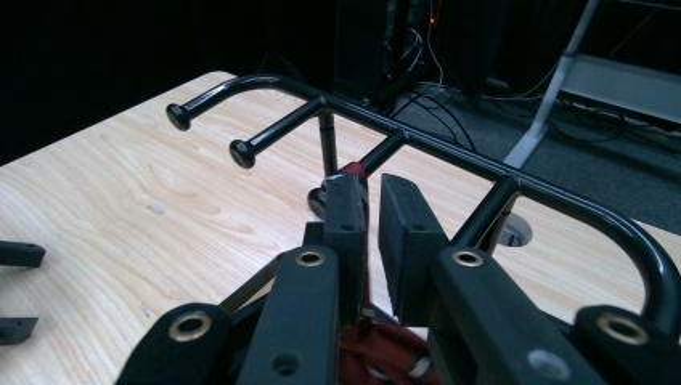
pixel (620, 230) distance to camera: 4.0 inches.
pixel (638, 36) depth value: 51.5 inches.
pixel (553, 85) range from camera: 53.2 inches.
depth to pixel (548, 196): 4.5 inches.
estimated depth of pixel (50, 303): 11.8 inches.
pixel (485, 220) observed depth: 4.2 inches.
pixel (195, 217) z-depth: 14.6 inches.
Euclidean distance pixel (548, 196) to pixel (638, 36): 66.9 inches.
